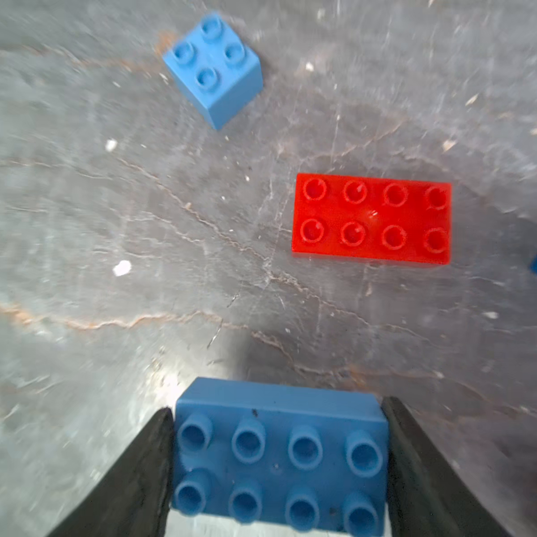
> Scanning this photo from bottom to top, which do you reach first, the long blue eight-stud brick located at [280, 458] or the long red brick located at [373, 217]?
The long blue eight-stud brick.
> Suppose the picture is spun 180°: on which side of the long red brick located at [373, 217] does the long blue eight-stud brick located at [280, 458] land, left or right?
Right.
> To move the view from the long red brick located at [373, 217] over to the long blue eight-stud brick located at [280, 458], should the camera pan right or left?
Left.
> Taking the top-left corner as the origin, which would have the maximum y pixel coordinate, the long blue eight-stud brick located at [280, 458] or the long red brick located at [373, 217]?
The long blue eight-stud brick.
